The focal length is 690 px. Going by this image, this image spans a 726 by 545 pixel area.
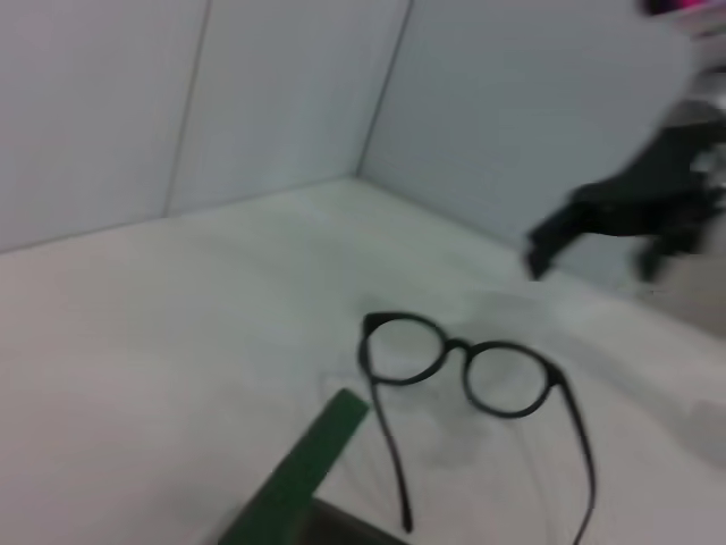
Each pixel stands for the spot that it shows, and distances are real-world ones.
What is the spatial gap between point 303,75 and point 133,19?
0.837ft

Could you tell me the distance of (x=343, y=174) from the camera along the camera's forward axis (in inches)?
36.11

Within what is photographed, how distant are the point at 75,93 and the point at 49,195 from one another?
7.4cm

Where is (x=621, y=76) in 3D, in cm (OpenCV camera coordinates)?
(29.7, -22.3, 78.0)

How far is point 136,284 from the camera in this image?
49.9 centimetres

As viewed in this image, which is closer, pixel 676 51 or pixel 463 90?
pixel 676 51

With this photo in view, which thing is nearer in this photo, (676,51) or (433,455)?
(433,455)

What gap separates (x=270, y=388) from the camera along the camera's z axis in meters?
0.437

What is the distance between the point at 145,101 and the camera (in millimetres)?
520

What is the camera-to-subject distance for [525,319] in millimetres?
680

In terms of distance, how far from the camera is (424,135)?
896mm

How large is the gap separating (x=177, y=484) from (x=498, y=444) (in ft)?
0.718

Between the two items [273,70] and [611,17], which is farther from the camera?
[611,17]

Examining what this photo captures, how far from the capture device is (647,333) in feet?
2.470

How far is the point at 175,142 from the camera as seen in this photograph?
1.878 ft

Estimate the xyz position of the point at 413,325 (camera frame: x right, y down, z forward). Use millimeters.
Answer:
(50, 42, 587)

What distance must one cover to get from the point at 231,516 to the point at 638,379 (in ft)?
1.427
